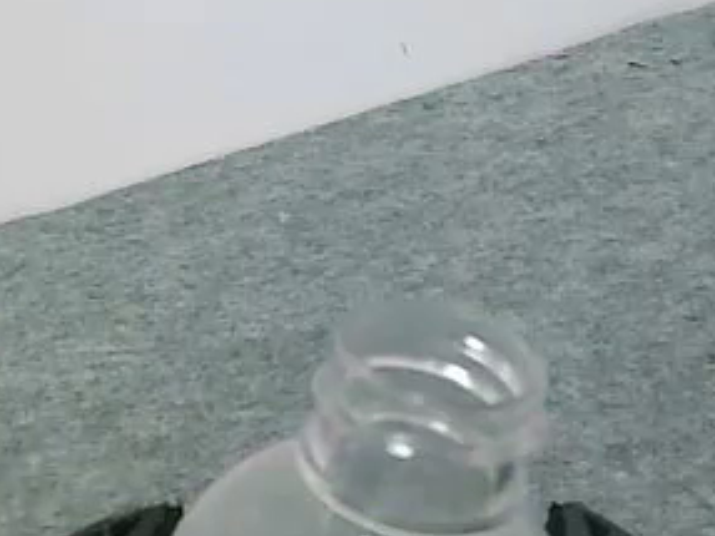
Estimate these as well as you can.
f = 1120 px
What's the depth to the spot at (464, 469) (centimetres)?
11.0 cm

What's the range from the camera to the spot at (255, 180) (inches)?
20.0 in

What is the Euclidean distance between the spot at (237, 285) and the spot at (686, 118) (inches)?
8.9 in

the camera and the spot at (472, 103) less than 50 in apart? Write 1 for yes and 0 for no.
1

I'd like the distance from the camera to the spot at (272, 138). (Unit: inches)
21.2 in

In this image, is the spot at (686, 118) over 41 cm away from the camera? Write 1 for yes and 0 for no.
1

